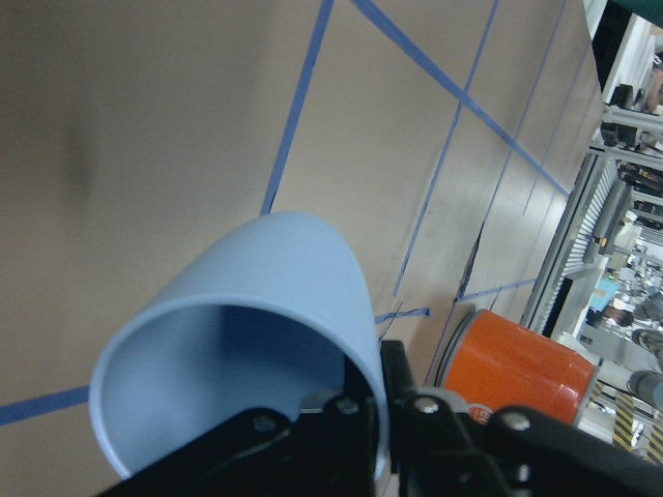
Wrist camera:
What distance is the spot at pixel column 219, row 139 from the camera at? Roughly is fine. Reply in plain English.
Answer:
237 mm or so.
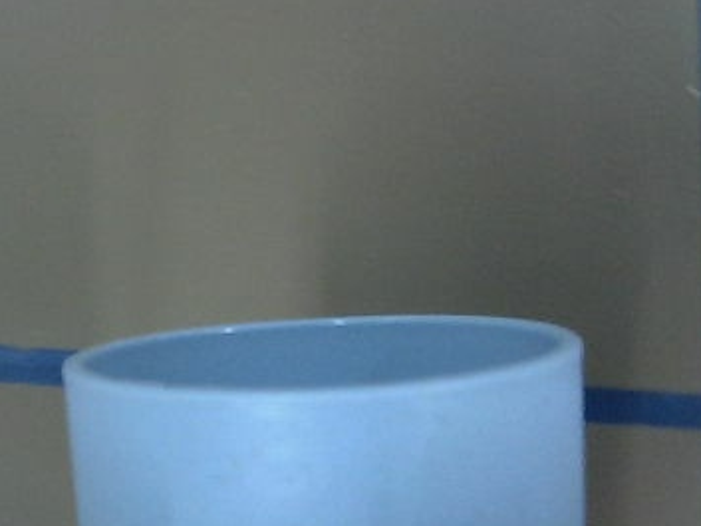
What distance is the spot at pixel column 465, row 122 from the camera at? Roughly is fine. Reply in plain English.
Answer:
257 mm or so.
